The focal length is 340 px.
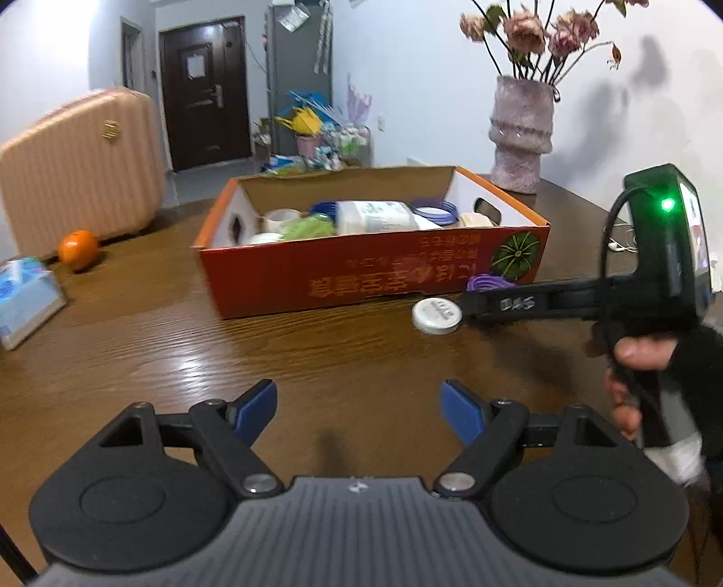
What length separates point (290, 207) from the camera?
461 millimetres

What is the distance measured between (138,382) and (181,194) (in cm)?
361.5

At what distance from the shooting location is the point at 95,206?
0.390m

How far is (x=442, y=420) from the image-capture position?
20.6cm

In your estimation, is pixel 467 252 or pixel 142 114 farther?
pixel 142 114

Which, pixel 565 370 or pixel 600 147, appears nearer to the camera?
pixel 565 370

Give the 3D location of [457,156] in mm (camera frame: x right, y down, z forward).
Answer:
(373, -554, 1176)

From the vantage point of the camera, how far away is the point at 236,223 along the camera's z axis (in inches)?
13.80

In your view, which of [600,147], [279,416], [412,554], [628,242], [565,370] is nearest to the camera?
[412,554]

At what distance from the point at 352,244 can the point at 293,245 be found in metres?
0.047

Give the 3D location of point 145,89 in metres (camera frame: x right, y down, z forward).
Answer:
(-2.552, -2.515, 2.809)

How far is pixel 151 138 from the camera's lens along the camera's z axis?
425 mm

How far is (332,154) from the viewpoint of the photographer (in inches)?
80.96

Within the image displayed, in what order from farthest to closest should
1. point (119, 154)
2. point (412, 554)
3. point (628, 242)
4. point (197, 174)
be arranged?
point (197, 174) > point (628, 242) > point (119, 154) > point (412, 554)

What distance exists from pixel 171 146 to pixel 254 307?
481.3cm

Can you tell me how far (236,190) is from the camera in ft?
1.291

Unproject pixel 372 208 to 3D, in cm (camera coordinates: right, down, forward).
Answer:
(1.4, -10.6, 38.1)

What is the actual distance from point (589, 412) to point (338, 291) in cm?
23.4

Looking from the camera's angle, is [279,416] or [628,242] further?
[628,242]

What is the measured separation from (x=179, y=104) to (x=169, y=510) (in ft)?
16.361

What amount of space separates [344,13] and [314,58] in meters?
0.585

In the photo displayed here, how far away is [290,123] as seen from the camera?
244.9 cm

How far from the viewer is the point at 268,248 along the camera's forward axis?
0.252 metres
